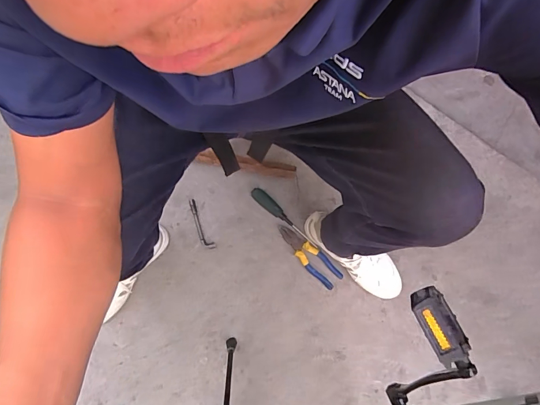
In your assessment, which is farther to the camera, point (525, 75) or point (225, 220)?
point (225, 220)

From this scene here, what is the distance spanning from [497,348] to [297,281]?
49.6 centimetres

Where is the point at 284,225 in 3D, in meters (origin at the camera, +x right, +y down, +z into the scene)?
(0.036, 0.058, 0.910)

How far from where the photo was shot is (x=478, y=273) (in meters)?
0.907

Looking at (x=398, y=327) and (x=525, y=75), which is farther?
(x=398, y=327)

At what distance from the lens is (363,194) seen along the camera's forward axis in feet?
1.575

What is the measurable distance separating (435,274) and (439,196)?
56.7cm

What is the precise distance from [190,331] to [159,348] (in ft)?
0.252

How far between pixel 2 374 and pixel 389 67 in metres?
0.343

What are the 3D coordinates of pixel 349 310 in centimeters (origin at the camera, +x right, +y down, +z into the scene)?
(19.3, 26.3, 87.6)

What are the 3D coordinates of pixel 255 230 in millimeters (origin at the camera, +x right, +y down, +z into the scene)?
(-37, 71, 915)

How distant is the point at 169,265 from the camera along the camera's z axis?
2.846 ft

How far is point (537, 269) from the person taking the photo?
919 millimetres

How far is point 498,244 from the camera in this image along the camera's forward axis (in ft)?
3.041

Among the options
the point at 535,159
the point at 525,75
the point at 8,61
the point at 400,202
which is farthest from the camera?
the point at 535,159

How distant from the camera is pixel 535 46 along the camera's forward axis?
170mm

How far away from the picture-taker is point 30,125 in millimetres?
260

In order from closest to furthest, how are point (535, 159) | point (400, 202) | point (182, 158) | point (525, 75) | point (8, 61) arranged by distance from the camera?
point (525, 75) < point (8, 61) < point (400, 202) < point (182, 158) < point (535, 159)

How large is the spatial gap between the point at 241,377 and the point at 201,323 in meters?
0.154

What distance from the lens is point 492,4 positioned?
0.167m

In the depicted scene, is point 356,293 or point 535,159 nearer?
point 356,293

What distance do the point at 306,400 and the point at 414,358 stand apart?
0.900 feet

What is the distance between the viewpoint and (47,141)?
0.279 m
